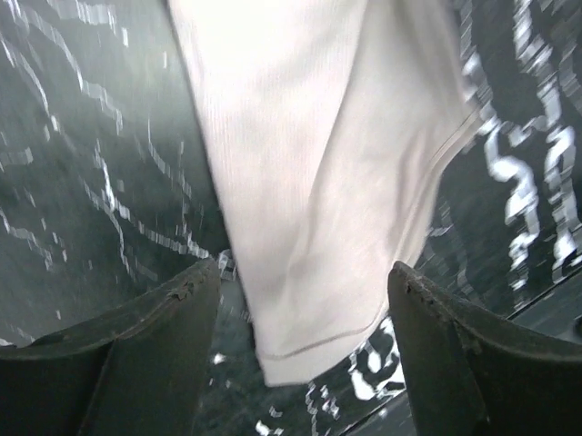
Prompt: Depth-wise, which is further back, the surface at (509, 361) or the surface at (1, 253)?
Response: The surface at (1, 253).

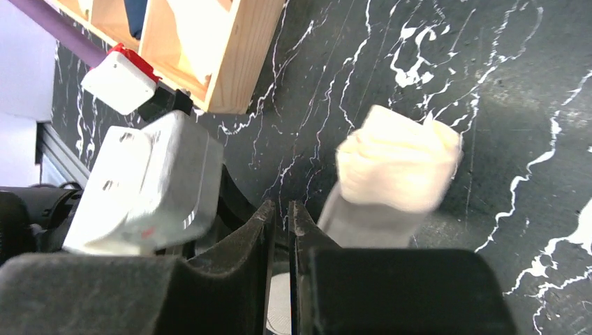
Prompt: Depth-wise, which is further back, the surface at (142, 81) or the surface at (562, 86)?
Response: The surface at (562, 86).

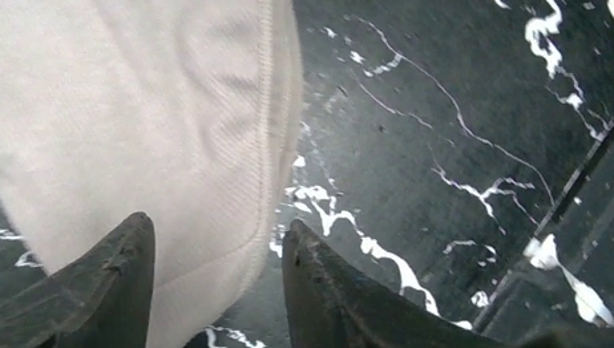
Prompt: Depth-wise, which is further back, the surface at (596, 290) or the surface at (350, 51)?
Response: The surface at (596, 290).

